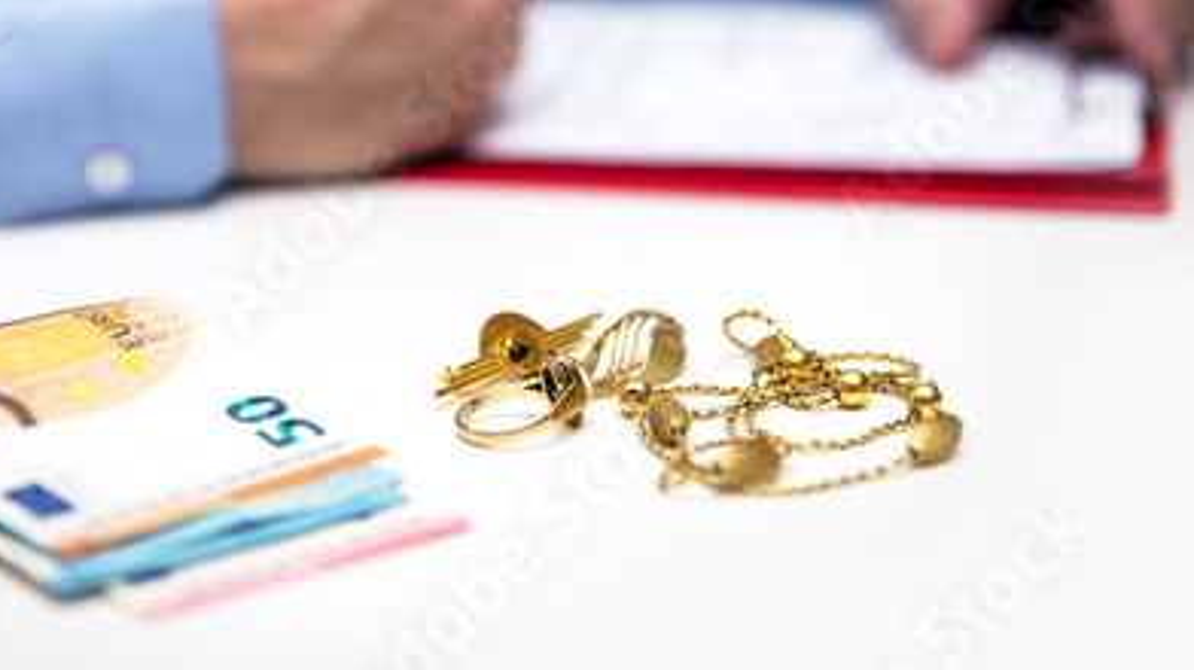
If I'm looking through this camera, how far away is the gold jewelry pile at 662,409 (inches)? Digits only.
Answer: 17.9
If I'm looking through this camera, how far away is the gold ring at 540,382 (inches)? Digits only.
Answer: 18.7
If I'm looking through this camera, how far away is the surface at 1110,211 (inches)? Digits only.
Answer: 22.8
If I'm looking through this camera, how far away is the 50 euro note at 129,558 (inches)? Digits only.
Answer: 16.2
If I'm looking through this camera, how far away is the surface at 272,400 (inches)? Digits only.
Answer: 18.1
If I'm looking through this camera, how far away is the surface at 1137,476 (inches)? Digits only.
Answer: 17.4
